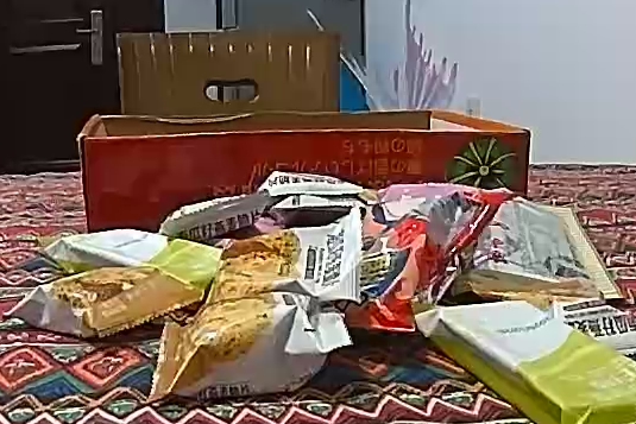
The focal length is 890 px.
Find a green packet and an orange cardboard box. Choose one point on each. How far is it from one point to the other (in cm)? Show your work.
Green packet: at (568, 381), depth ≈ 28.0 cm
Orange cardboard box: at (146, 166), depth ≈ 59.6 cm
Difference in the image plane ≈ 20.6 cm
Depth difference = 59.6 - 28.0 = 31.6 cm
Total distance = √(difference in the image plane² + depth difference²) = √(20.6² + 31.6²) = 37.7 cm
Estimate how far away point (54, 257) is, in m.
0.50
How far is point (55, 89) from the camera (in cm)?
488.5
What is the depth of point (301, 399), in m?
0.32
